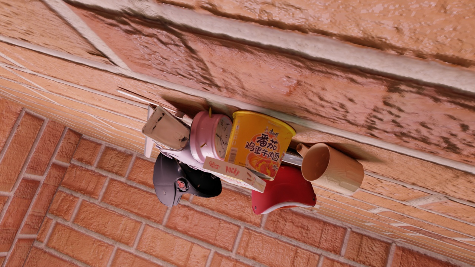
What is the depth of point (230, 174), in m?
0.670
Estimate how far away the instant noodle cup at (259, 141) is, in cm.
70.1
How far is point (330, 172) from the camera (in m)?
0.695
